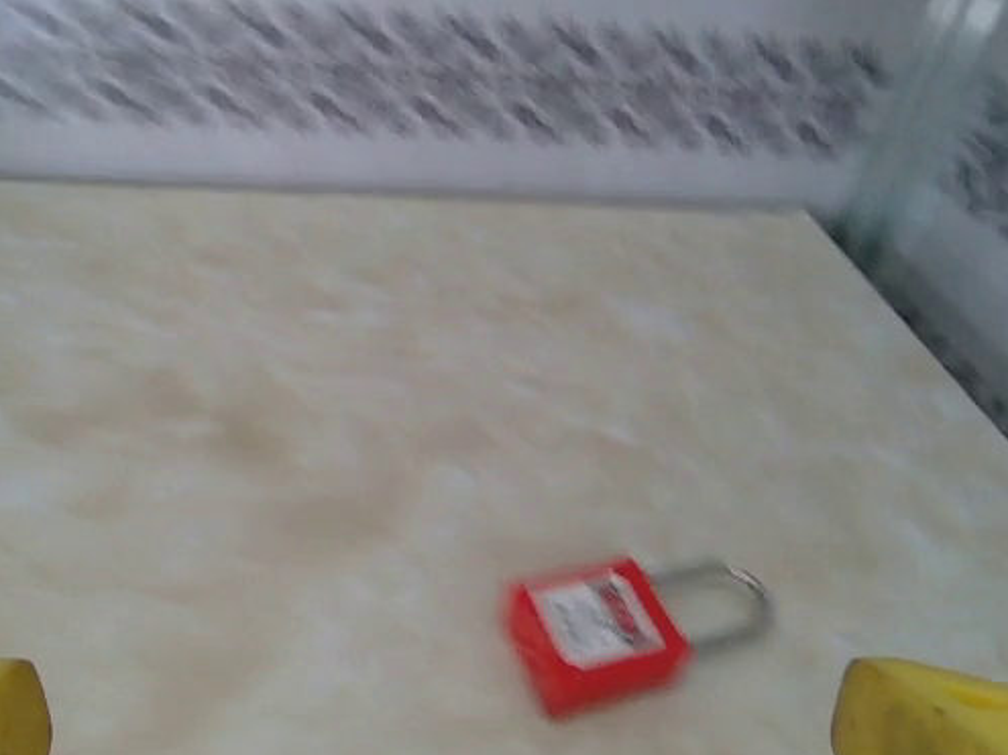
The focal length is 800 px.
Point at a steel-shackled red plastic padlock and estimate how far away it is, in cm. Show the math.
Position in the image: (593, 633)
Edges: (620, 559), (661, 682)
Size in pixels = sqrt((661 - 620)^2 + (682 - 559)^2) = 130 px
Physical size: about 4.0 cm
Distance = focal length * physical size / size in pixels = 800 * 4.0 / 130 = 24.6 cm
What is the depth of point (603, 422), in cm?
34.8
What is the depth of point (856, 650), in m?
0.27
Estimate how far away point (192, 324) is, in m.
0.38
